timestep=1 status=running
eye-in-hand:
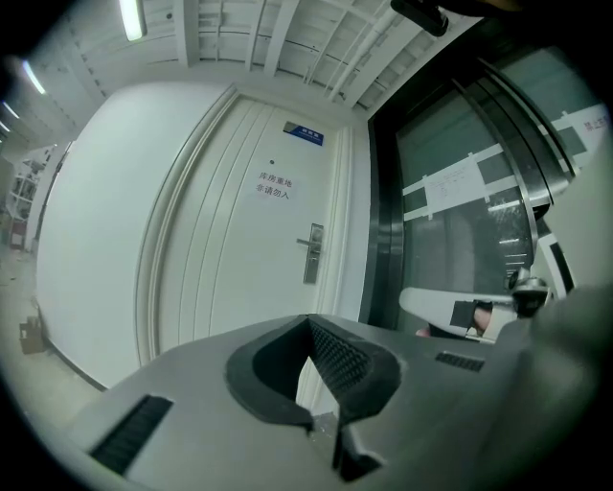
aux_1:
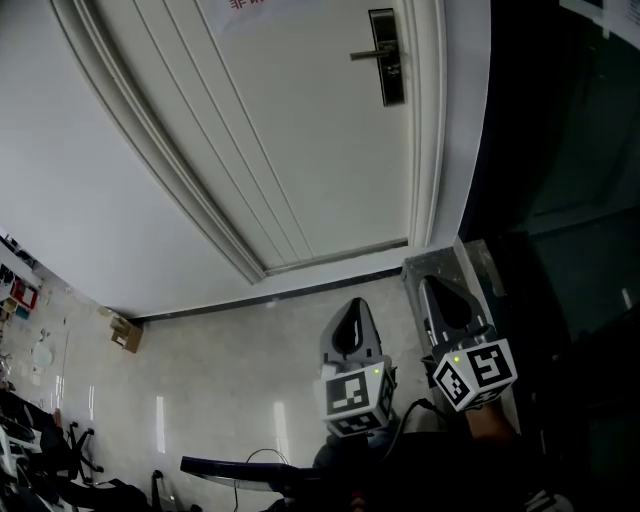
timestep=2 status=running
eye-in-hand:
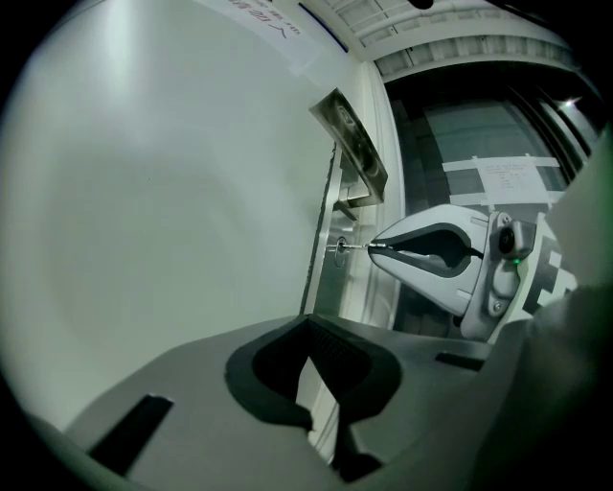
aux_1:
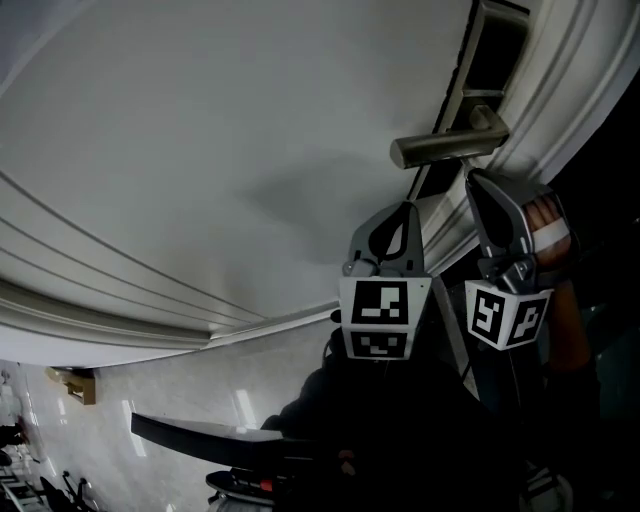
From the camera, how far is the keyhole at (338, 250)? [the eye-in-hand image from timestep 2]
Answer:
~0.171m
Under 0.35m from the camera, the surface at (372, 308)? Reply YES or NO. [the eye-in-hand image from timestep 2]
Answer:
YES
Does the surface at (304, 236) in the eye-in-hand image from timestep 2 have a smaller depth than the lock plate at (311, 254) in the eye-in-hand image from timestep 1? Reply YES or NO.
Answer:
YES
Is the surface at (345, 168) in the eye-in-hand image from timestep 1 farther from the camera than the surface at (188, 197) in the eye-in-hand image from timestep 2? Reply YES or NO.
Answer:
YES
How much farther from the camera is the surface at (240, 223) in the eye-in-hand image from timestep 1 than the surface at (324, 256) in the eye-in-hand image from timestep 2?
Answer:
0.549m
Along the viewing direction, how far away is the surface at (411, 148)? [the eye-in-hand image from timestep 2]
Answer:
~0.493m
